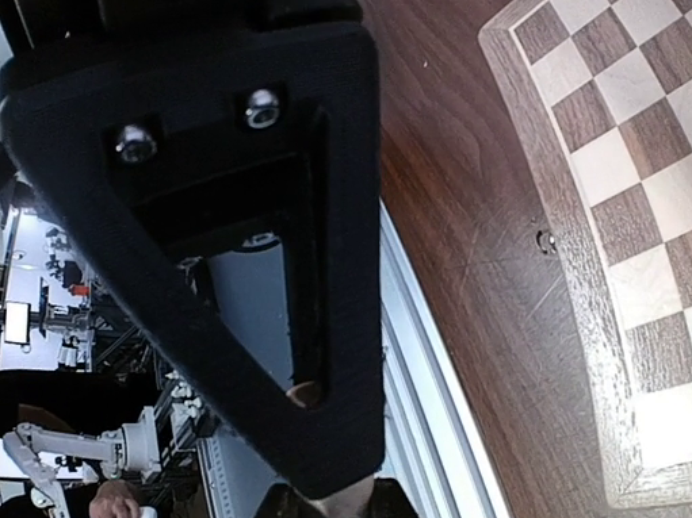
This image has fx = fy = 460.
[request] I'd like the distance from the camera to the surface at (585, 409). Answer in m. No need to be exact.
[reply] 0.21 metres, roughly.
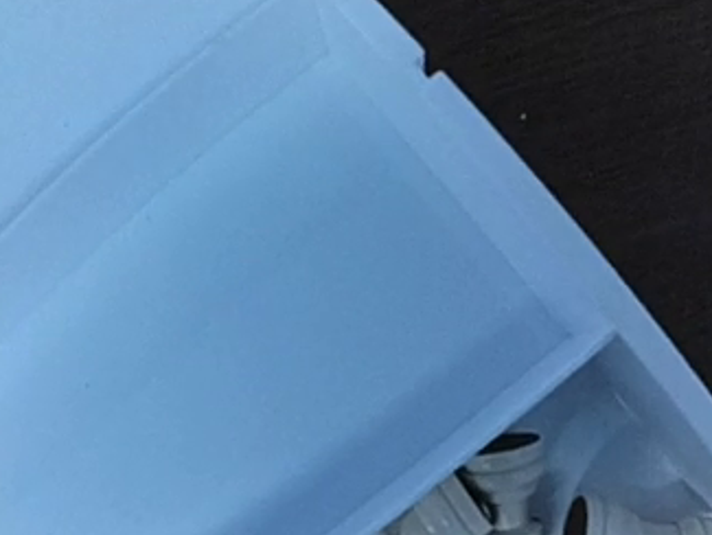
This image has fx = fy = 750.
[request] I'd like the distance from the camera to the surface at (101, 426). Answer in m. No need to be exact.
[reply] 0.15 metres, roughly.
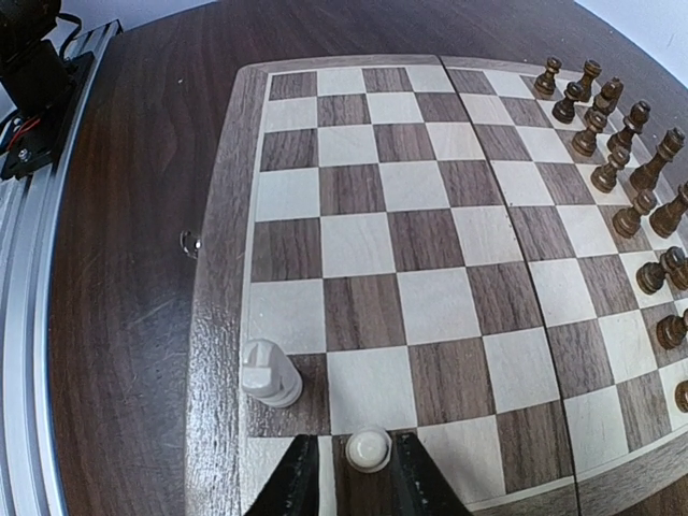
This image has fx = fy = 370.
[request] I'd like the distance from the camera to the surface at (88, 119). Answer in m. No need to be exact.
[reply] 0.25 metres, roughly.
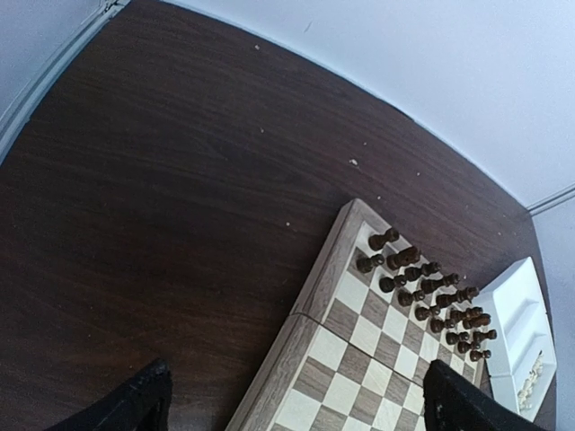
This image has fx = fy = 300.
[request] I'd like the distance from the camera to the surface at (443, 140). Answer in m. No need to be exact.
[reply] 0.56 metres, roughly.
